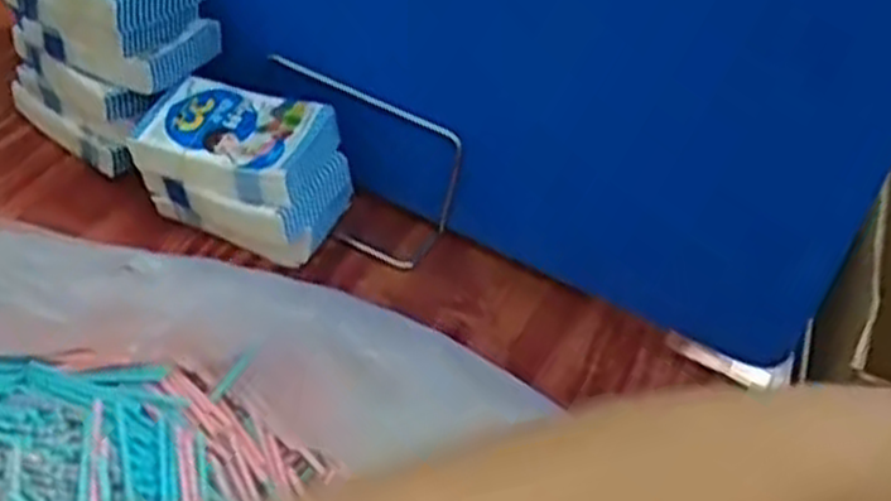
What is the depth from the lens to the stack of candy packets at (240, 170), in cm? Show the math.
Edge pixels: (142, 118), (349, 206)
Physical span across the view ≈ 13.8 cm
Span in the image = sqrt((349 - 142)^2 + (206 - 118)^2) = 225 px
Focal length ≈ 1010 px
Distance from the camera = focal length * physical span / span in the image = 1010 * 13.8 / 225 = 61.9 cm
